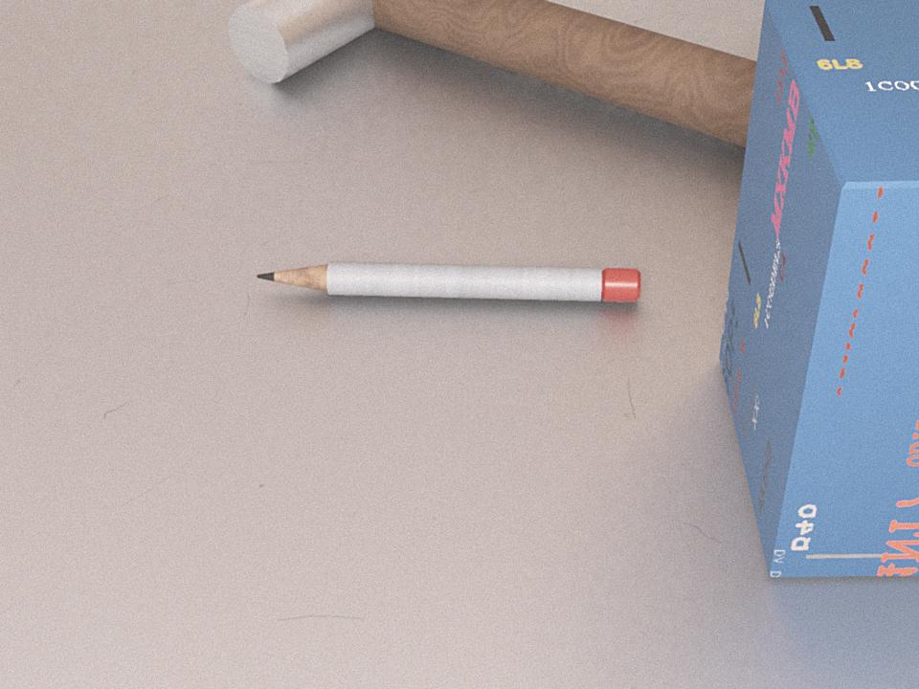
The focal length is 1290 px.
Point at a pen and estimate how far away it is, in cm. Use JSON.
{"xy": [466, 280], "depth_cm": 33.1}
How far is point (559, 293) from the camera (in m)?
0.33
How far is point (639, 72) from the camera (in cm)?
39.0
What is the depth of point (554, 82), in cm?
41.5
